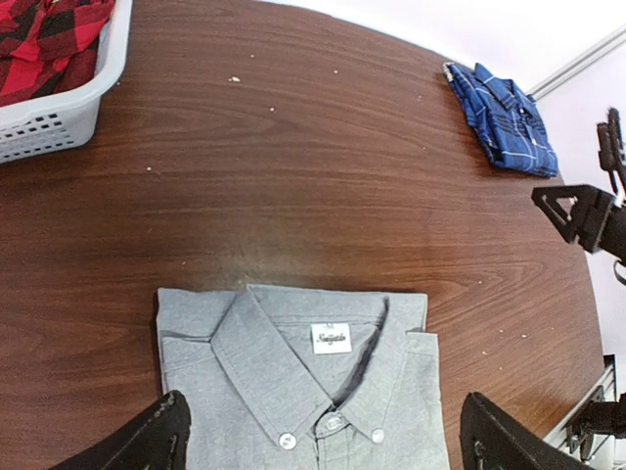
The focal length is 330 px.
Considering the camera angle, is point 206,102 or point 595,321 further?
point 595,321

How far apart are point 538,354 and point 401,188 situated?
337 millimetres

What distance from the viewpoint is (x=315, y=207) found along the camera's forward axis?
1.035ft

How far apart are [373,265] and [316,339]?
0.370 feet

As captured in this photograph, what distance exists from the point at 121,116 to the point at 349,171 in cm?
24.1

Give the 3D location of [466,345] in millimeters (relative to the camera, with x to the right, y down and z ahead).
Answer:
(170, 117, 349)

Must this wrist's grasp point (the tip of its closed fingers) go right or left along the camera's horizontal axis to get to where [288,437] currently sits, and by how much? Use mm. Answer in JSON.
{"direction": "left", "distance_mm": 24}

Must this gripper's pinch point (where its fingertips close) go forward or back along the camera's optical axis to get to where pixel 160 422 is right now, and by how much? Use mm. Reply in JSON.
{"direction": "back", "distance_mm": 18}

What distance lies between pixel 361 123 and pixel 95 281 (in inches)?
12.88

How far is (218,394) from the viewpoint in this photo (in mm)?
206

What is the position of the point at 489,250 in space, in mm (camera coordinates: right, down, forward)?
(232, 7, 414)

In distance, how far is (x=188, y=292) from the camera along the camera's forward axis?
0.749 ft

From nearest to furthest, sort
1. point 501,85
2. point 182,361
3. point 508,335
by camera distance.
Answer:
1. point 182,361
2. point 508,335
3. point 501,85

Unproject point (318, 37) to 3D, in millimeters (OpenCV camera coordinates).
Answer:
(-4, -288, 397)

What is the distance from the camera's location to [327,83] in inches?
14.71

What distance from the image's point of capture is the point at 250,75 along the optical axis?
0.33 m

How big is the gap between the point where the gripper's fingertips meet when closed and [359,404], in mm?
154

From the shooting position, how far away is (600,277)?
565mm

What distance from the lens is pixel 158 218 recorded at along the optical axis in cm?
25.0

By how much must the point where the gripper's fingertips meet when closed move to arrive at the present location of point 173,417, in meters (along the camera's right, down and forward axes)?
(-0.045, -0.001, -0.010)

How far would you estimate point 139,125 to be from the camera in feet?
0.86

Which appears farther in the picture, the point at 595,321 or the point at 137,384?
the point at 595,321

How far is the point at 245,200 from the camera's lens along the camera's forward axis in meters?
0.29

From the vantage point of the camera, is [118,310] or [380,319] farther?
[380,319]

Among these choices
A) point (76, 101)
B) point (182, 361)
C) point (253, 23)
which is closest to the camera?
point (76, 101)

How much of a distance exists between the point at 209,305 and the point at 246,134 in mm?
173

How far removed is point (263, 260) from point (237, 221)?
1.61 inches
